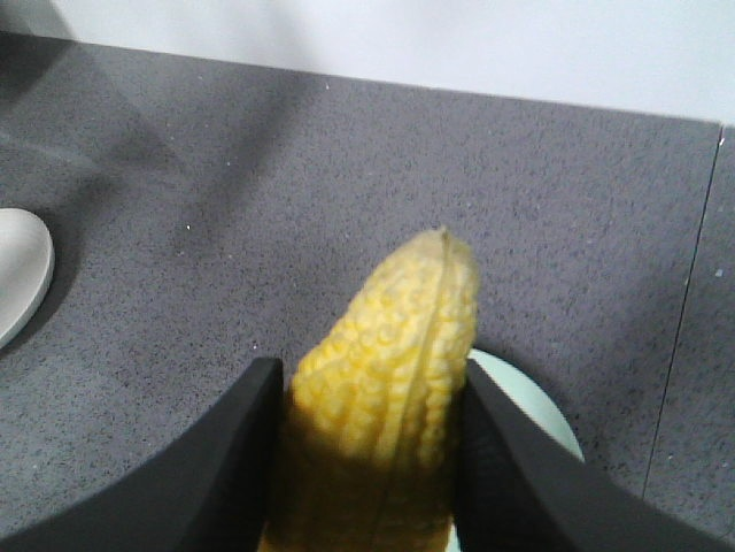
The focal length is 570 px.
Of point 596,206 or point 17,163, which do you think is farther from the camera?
point 17,163

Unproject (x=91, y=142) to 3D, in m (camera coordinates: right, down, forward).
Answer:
(-0.331, -0.138, 0.679)

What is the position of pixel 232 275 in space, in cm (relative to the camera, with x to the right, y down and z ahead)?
(-12.5, 1.6, 52.0)

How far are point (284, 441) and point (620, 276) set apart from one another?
390 mm

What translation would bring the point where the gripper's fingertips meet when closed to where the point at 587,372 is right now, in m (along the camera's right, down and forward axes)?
(0.156, 0.052, 0.287)

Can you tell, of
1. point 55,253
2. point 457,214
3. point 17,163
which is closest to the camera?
point 457,214

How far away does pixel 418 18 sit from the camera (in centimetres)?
54.2

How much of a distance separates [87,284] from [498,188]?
0.401m

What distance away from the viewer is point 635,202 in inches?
18.44

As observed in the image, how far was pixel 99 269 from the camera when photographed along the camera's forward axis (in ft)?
1.838

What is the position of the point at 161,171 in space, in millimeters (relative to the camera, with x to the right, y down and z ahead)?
(-226, -94, 620)

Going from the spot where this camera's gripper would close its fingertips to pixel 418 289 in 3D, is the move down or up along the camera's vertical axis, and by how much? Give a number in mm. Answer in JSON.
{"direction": "up", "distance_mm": 24}

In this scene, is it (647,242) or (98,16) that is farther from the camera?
(98,16)

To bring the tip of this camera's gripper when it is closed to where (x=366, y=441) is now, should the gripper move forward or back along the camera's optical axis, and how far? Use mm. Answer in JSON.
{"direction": "back", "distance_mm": 18}

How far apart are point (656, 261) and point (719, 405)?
11.3cm

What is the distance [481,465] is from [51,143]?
2.456 feet

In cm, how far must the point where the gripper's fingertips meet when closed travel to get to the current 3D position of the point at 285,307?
37.8

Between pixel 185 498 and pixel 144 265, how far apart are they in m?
0.521

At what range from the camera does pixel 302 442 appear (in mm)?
106

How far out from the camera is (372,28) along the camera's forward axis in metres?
0.575

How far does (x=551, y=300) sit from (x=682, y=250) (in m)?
0.105

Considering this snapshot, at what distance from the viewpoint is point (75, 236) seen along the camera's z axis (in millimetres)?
596

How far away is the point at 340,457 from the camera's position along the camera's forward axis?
103mm

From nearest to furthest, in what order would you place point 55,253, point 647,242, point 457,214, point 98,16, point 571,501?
1. point 571,501
2. point 647,242
3. point 457,214
4. point 55,253
5. point 98,16

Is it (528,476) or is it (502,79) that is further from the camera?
(502,79)

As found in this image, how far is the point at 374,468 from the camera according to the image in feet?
0.338

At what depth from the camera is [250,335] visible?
0.481 meters
